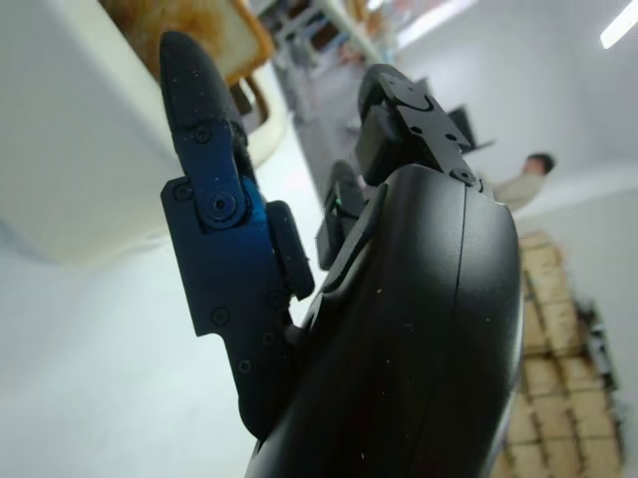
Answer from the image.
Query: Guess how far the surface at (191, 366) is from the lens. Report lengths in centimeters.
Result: 27.5 cm
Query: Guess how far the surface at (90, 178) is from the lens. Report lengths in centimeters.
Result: 15.8 cm
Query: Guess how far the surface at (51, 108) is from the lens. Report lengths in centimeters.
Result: 13.4 cm
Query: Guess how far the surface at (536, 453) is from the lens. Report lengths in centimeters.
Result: 226.7 cm
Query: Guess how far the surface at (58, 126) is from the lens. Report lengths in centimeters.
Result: 14.0 cm
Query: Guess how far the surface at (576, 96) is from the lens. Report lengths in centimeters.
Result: 272.6 cm
